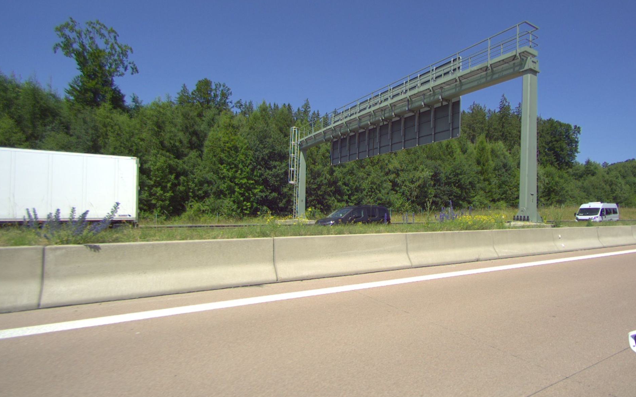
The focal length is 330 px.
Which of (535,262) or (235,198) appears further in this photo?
(235,198)

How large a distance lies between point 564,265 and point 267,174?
1231 inches

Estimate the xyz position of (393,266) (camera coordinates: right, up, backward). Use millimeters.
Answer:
(1781, -1540, -7800)

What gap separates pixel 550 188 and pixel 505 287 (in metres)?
80.4

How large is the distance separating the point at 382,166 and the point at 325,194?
13395 mm

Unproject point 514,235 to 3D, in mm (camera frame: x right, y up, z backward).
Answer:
(6335, -1133, -10626)

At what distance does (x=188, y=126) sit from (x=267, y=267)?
38.5 metres

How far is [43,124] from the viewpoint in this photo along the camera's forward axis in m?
32.9

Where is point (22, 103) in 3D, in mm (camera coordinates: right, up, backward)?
(-28004, 8653, -31958)

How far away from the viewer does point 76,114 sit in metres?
33.1

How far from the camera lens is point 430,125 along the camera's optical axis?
1827cm

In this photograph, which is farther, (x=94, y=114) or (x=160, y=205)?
(x=94, y=114)

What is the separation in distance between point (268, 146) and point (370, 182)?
14.7 m

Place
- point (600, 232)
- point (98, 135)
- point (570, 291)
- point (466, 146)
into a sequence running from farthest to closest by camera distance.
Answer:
point (466, 146) → point (98, 135) → point (600, 232) → point (570, 291)

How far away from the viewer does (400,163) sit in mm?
50573

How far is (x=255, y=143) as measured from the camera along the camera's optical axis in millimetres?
38339

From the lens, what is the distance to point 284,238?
6654 millimetres

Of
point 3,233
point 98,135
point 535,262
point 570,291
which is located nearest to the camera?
point 3,233

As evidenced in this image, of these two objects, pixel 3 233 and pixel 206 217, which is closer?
pixel 3 233

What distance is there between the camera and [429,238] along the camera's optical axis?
28.5ft

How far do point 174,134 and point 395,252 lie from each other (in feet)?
115

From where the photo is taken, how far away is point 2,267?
4.55 metres

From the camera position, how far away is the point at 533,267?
792cm
